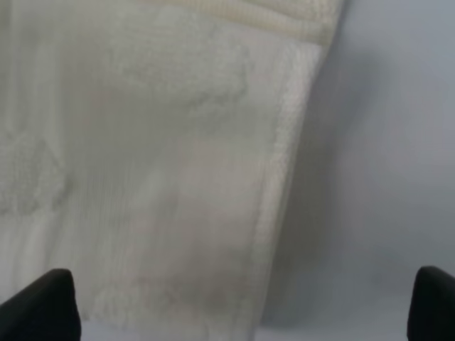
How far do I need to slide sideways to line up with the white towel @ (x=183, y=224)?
Left by 0.017m
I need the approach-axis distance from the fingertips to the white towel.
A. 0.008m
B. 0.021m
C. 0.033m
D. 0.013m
C. 0.033m
